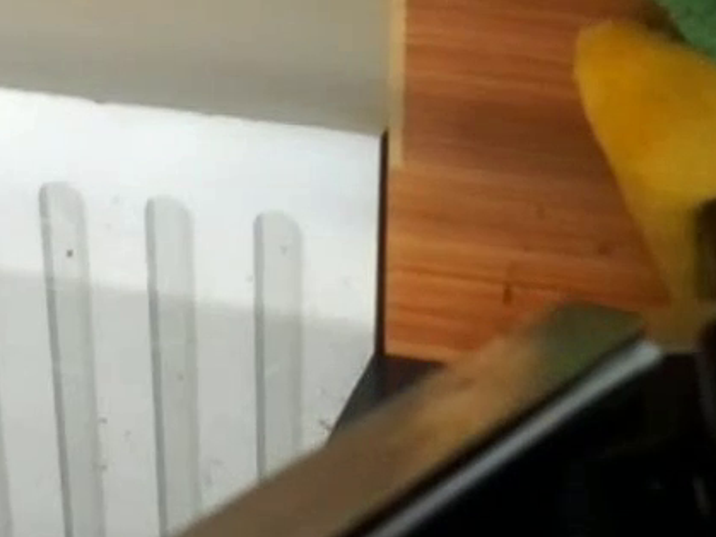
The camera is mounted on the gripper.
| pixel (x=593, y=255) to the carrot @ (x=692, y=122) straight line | 4 centimeters |
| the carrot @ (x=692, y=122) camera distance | 16 centimeters |
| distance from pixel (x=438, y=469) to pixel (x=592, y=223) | 9 centimeters |
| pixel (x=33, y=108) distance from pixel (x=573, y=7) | 9 centimeters |
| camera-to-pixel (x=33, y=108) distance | 22 centimeters |
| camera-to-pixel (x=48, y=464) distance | 25 centimeters |
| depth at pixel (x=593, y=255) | 19 centimeters |
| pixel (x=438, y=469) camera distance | 10 centimeters |
